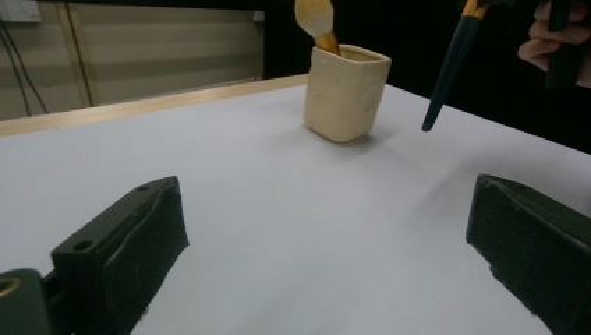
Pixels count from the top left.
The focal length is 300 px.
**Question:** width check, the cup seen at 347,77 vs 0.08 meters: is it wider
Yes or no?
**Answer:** yes

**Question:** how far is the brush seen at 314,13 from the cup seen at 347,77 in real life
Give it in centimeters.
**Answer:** 8.1 centimeters

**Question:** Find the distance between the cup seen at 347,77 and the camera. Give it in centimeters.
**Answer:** 35.1 centimeters

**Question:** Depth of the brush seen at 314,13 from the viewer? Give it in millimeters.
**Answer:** 341 millimeters

